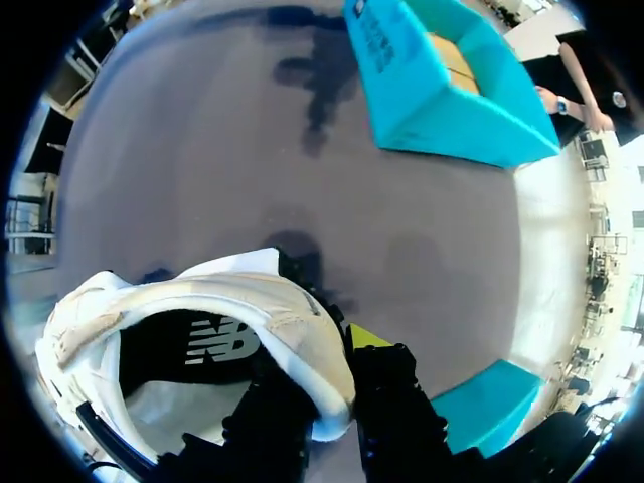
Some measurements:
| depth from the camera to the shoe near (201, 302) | 7 centimetres |
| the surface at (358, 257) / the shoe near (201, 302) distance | 19 centimetres |
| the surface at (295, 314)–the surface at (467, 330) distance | 34 centimetres |
